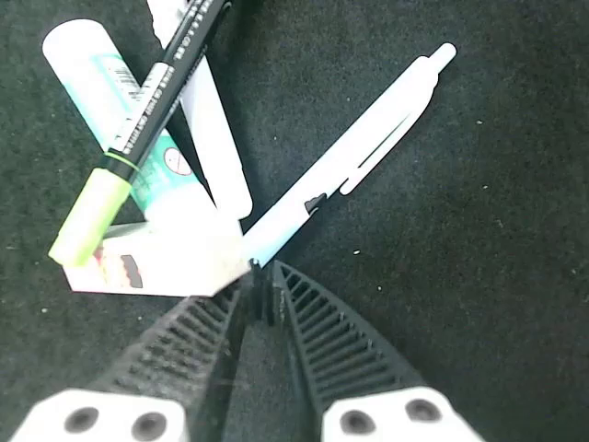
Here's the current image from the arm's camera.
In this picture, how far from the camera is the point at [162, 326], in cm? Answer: Looks like 9.8 centimeters.
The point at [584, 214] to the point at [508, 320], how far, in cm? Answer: About 4.4 centimeters apart.
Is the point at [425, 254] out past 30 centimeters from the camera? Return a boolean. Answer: False
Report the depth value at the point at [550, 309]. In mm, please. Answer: 134 millimeters from the camera.
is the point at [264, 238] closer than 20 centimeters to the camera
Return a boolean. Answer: True
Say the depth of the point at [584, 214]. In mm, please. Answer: It's about 137 millimeters away.
